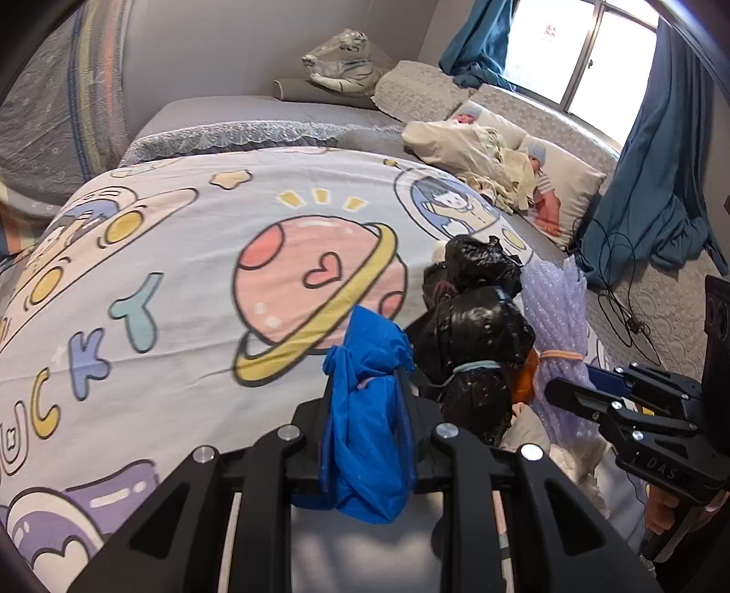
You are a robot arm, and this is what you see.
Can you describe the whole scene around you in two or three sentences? I'm looking over a bed or similar soft surface covered by a pale sheet with colourful cartoon prints, including a pink ringed planet. Bundled plastic bags and bubble wrap are gathered in front of me, and a hand holds another black gripper on the right. Behind them are cushions, a grey padded surface, and a bright window with blue curtains.
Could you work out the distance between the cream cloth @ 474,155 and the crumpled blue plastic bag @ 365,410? It's about 99.8 cm.
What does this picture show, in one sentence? My black gripper is at a blue plastic bundle above a cartoon-printed bedspread, with other bundled plastic bags nearby and a second hand-held gripper at the right.
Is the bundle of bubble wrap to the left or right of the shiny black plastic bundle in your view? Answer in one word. Right
